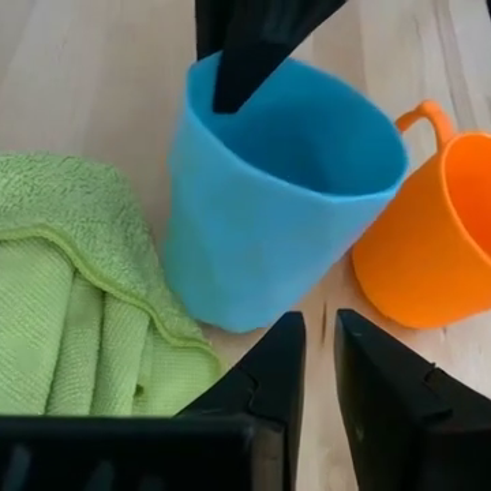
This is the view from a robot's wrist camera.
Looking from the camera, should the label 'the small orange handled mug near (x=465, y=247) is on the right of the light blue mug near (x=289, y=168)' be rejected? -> No.
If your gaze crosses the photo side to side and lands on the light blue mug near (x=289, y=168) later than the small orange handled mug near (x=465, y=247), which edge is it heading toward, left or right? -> Left.
